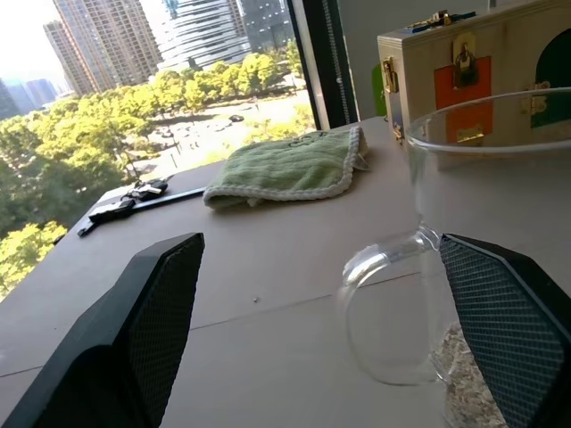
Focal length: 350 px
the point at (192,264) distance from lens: 9.0 centimeters
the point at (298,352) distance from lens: 21.4 centimeters
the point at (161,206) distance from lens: 50.5 centimeters
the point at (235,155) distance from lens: 46.9 centimeters
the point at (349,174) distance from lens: 38.7 centimeters
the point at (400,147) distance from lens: 44.7 centimeters
